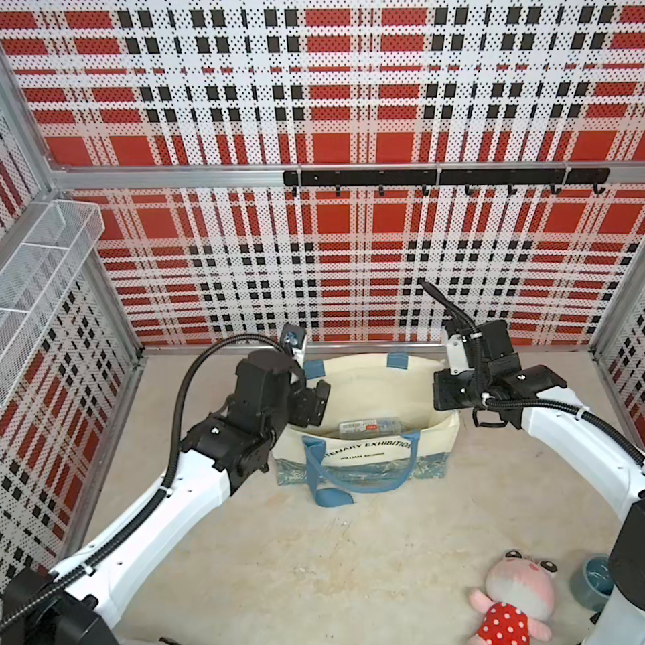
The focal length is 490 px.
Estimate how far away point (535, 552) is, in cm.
90.0
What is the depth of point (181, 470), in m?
0.521
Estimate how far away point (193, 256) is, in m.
1.073
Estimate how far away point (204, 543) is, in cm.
93.4
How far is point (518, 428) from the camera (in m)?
0.638
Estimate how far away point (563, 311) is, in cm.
120.3
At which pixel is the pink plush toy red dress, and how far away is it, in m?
(516, 601), 0.786 m
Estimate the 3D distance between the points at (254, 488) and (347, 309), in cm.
49.8
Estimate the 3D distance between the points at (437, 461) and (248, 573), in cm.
41.5
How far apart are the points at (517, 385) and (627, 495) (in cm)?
18.8
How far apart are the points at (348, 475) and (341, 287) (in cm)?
45.3
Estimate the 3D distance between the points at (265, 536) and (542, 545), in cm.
51.6
